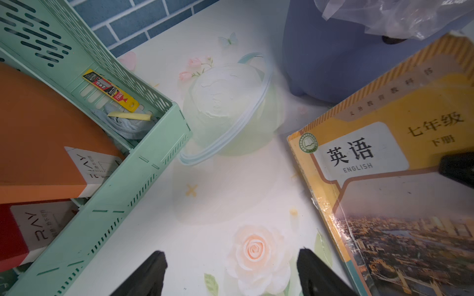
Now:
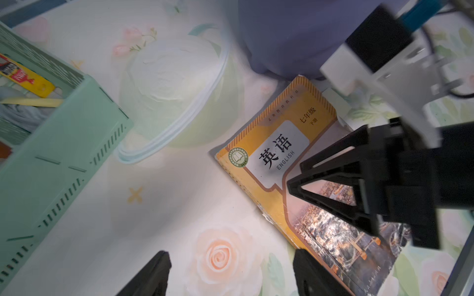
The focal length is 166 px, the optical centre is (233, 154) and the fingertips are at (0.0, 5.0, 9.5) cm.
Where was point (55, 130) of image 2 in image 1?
[152, 139]
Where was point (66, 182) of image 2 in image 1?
[147, 175]
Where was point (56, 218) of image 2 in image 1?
[136, 201]
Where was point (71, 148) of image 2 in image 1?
[156, 151]
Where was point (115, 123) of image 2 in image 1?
[182, 134]
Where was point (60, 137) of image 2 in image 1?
[153, 143]
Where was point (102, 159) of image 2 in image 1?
[169, 160]
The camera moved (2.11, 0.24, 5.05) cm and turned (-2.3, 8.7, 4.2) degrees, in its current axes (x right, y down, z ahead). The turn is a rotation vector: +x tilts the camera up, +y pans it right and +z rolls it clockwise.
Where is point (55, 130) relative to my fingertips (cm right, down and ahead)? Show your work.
Match in image 1: (152, 139)
Lens distortion: small
Corrected for the turn = (152, 139) rotated by (2.3, -8.7, -4.2) degrees = (116, 138)
Shift in x = 116 - 55 = 61 px
Pixels from centre = 116 - 233 = -117 px
Depth = (focal length * move right - pixels from centre * move ahead) / shift = (166 * 2.11 - (-117) * 5.05) / 61 = (350.26 - (-590.85)) / 61 = 941.11 / 61 = 15.4 cm
Right of the camera = (x - centre x) * depth / focal length = (55 - 233) * 15.4 / 166 = -16.5 cm
Down from the camera = (y - centre y) * depth / focal length = (130 - 154) * 15.4 / 166 = -2.2 cm
Offset = (right, down, depth) - fingertips = (-16.5, -2.2, 15.4) - (0.0, 5.0, 9.5) = (-16.5, -7.2, 5.9) cm
Between the fingers? no
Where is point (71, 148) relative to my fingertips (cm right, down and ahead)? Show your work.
Match in image 1: (156, 151)
Lens distortion: small
Corrected for the turn = (156, 151) rotated by (2.3, -8.7, -4.2) degrees = (122, 151)
Shift in x = 122 - 71 = 51 px
Pixels from centre = 122 - 233 = -111 px
Depth = (focal length * move right - pixels from centre * move ahead) / shift = (166 * 2.11 - (-111) * 5.05) / 51 = (350.26 - (-560.55)) / 51 = 910.81 / 51 = 17.9 cm
Right of the camera = (x - centre x) * depth / focal length = (71 - 233) * 17.9 / 166 = -17.5 cm
Down from the camera = (y - centre y) * depth / focal length = (148 - 154) * 17.9 / 166 = -0.6 cm
Offset = (right, down, depth) - fingertips = (-17.5, -0.6, 17.9) - (0.0, 5.0, 9.5) = (-17.5, -5.6, 8.4) cm
Between the fingers? no
